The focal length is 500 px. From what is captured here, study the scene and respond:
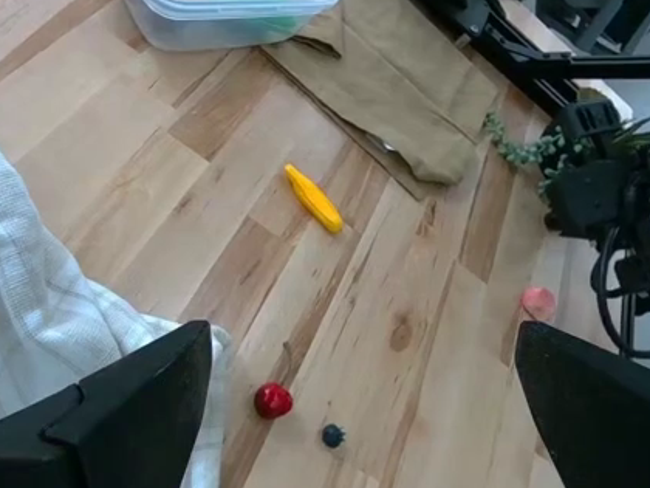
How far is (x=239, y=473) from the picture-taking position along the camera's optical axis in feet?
0.99

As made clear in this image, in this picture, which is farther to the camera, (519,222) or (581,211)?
(519,222)

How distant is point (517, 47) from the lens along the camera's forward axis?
617mm

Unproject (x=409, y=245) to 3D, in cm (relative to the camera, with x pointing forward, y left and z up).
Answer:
(44.2, -7.4, -0.2)

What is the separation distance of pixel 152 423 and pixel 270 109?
1.241 ft

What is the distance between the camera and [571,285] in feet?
1.74

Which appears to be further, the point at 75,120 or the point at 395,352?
the point at 395,352

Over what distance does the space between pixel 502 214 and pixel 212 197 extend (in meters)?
0.31

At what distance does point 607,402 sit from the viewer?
0.254 feet

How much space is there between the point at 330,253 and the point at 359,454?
150 mm

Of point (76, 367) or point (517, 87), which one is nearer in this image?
point (76, 367)

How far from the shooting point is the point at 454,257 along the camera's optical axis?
0.46m

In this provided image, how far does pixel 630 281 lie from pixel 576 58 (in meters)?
0.31

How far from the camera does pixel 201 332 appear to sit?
9.9 cm

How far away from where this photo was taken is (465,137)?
1.731ft

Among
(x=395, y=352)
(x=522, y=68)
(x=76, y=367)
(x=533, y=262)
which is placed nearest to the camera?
(x=76, y=367)

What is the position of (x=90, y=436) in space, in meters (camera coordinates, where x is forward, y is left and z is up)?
(0.060, 0.028, -0.023)

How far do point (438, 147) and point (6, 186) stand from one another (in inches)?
14.79

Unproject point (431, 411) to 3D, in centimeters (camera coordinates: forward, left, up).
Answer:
(38.4, -8.2, -13.0)

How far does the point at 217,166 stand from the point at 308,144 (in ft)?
0.29

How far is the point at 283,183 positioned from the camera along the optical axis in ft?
1.32

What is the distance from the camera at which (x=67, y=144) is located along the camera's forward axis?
1.086 ft

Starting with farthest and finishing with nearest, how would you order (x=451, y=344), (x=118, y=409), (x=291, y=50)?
(x=291, y=50) > (x=451, y=344) > (x=118, y=409)
